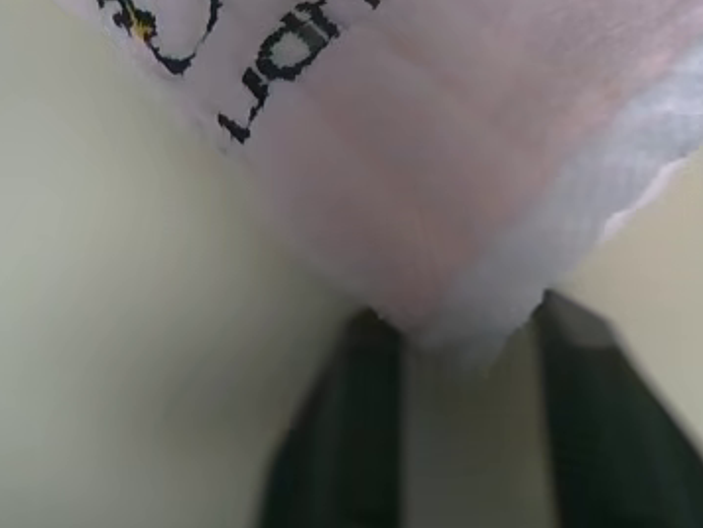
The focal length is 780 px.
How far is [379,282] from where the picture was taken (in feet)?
0.38

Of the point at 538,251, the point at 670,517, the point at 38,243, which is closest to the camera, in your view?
the point at 670,517

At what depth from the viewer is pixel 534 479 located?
13.4 cm

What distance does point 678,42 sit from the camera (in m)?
0.10

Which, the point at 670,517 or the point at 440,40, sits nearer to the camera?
the point at 670,517

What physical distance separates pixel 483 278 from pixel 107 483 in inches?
3.09

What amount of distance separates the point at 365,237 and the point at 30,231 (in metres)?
0.07

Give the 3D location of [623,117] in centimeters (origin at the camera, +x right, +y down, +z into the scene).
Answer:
(3.6, -1.9, 10.0)

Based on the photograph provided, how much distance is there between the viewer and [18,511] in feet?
0.47

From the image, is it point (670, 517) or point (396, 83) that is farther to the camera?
point (396, 83)

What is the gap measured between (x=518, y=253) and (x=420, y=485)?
0.05 metres

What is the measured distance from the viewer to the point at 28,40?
0.16 meters

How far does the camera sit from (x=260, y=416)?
138 millimetres

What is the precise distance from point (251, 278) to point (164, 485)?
0.04 m

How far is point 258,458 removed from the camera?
5.38 inches

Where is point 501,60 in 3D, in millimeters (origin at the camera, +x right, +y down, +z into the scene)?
(21, -29, 108)

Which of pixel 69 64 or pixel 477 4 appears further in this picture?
pixel 69 64

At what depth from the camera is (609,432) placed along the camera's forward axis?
0.09m

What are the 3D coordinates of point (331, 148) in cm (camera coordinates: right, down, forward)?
(-0.3, -1.7, 11.6)

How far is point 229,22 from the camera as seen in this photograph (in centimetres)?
12.1

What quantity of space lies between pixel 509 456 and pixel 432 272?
44 mm

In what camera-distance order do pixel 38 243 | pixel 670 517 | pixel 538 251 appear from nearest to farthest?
pixel 670 517, pixel 538 251, pixel 38 243

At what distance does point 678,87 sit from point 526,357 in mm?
56
